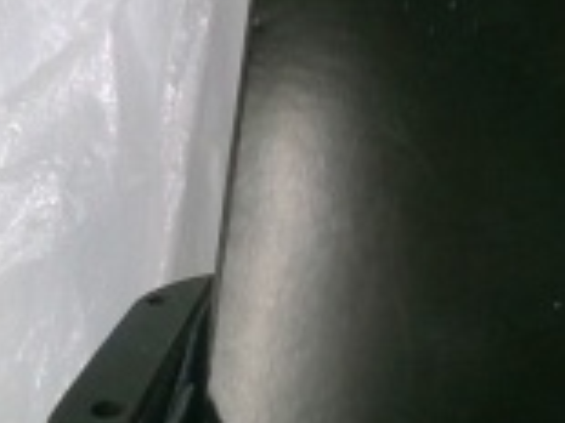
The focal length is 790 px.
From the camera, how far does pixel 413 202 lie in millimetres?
85

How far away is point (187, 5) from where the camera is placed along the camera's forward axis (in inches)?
6.53

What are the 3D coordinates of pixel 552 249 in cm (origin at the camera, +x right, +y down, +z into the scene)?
(2.8, 0.4, 8.0)

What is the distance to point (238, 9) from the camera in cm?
16.1

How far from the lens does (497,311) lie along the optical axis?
0.258 ft

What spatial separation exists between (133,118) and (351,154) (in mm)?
79

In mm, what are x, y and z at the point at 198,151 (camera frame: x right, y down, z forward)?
(-15, -11, 153)

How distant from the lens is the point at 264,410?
0.08 meters

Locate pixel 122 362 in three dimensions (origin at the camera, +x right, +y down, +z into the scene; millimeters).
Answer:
(-16, 15, 80)

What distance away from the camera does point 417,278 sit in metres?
0.08

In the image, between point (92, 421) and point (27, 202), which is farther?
point (27, 202)

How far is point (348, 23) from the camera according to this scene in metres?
0.09

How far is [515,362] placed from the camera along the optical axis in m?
0.08

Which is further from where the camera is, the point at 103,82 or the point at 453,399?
the point at 103,82

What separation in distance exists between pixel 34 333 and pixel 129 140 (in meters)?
0.04

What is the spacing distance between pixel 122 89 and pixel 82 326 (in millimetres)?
47

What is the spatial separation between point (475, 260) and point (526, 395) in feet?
0.05

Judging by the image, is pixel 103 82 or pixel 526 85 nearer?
pixel 526 85

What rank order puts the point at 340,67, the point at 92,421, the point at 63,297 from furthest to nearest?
the point at 63,297
the point at 340,67
the point at 92,421

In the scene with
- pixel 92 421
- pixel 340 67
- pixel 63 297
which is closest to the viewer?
pixel 92 421

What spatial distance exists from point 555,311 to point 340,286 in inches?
0.87

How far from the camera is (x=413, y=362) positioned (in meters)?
0.08
